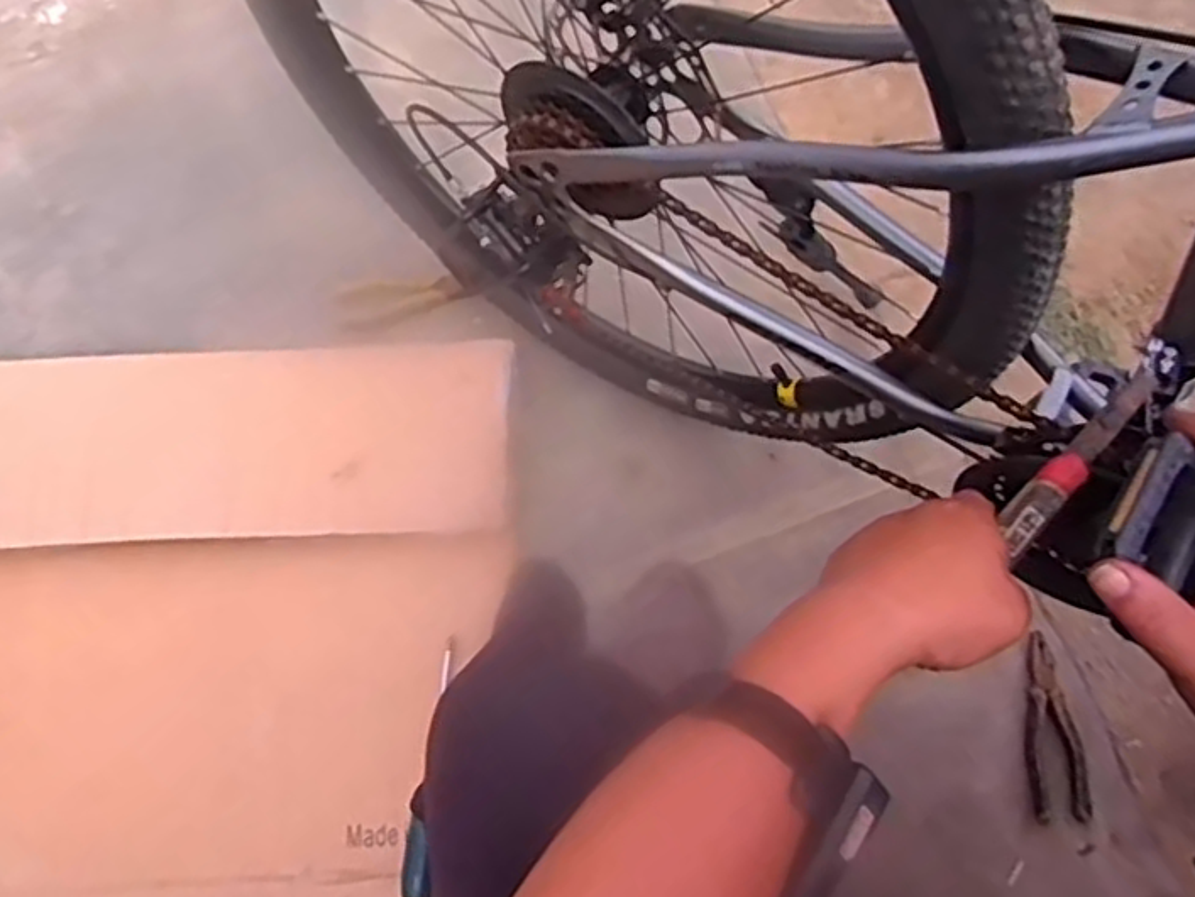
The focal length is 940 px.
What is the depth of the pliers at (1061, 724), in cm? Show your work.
Edge pixels: (1038, 630), (1072, 817)
Physical span parallel to the image plane ≈ 17.4 cm
Span in the image = √((1072 − 1038)² + (817 − 630)²) = 190 px
Distance = focal length × physical span / span in the image = 940 × 17.4 / 190 = 86.1 cm
